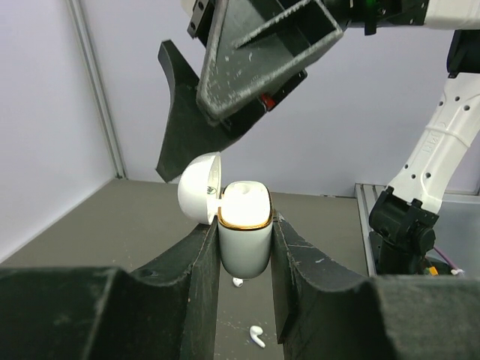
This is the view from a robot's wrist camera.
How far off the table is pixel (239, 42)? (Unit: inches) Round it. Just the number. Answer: 15
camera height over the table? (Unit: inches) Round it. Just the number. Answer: 16
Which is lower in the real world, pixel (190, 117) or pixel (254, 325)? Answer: pixel (254, 325)
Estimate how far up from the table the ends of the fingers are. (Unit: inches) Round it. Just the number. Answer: 12
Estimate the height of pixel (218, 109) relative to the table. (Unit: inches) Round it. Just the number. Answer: 14
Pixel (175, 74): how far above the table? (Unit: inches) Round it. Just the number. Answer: 14
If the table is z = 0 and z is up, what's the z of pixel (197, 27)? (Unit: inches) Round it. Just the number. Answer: 16
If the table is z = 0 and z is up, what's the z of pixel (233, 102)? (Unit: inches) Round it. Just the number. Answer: 15
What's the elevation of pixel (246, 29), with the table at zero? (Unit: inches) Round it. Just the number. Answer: 16
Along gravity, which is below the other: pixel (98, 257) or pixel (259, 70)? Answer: pixel (98, 257)
